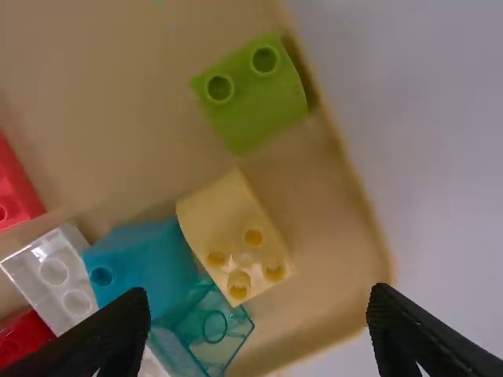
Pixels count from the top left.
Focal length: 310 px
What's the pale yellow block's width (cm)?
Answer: Around 3.3 cm
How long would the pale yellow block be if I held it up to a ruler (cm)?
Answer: Around 5.0 cm
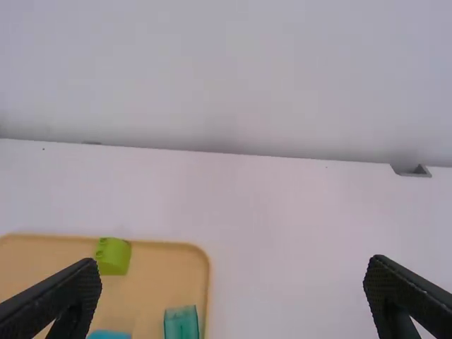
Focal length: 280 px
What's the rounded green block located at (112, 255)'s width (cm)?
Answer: Around 4.2 cm
